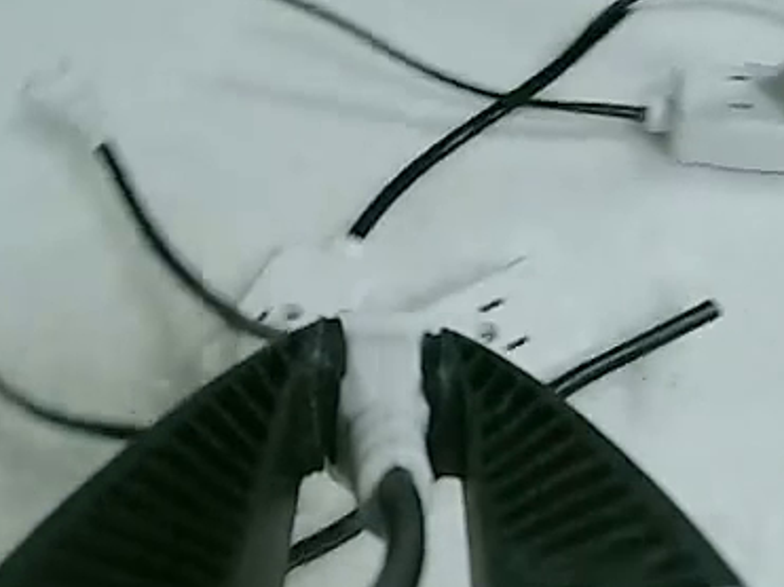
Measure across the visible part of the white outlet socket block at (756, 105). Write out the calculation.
Physical size ≈ 3.2 cm
Opposite edges: (752, 169), (760, 65)
Size in pixels = √((760 − 752)² + (169 − 65)²) = 104 px
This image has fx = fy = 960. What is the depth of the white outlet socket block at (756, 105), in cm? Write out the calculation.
Distance from the camera = focal length × physical size / size in pixels = 960 × 3.2 / 104 = 29.5 cm
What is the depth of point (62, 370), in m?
0.266
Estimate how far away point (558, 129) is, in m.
0.312
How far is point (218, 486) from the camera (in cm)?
9.9
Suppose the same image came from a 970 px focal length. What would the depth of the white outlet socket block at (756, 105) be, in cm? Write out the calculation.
Distance from the camera = focal length × physical size / size in pixels = 970 × 3.2 / 104 = 29.8 cm
